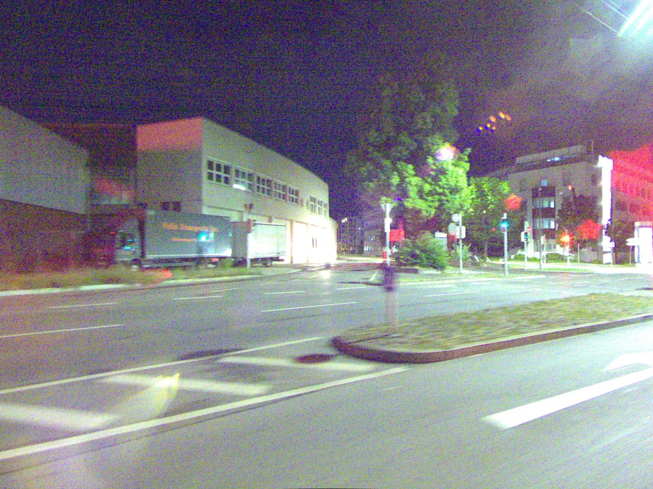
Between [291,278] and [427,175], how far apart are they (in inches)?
494

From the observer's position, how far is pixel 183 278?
60.7 ft

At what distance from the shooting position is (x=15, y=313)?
8867 millimetres

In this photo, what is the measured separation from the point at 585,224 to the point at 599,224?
6556 millimetres

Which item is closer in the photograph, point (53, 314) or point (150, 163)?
point (53, 314)

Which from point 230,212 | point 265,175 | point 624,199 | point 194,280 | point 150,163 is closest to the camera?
point 194,280

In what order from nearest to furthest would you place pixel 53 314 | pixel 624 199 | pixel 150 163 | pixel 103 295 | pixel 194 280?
pixel 53 314, pixel 103 295, pixel 194 280, pixel 150 163, pixel 624 199

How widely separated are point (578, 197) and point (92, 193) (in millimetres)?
66842

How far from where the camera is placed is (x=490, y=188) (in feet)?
138

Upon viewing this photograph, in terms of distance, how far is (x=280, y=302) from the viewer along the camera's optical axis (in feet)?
34.5

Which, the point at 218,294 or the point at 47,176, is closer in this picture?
the point at 218,294

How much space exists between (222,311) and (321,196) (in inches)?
2057

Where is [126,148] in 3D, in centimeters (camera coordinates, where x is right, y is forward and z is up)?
(-1724, 3498, 791)

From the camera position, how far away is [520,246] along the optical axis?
7931 cm

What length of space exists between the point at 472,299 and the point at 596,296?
348 centimetres

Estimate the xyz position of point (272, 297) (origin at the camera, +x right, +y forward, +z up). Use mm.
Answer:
(-1583, 11714, -1482)

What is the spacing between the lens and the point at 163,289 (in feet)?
45.1

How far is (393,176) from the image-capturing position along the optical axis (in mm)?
26258

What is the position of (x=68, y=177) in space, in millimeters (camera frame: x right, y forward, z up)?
(-20166, 31803, 5021)

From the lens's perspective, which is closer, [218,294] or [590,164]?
[218,294]

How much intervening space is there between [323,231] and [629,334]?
56667mm

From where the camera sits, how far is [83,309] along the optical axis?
9333 millimetres

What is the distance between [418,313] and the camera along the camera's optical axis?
8.10 m
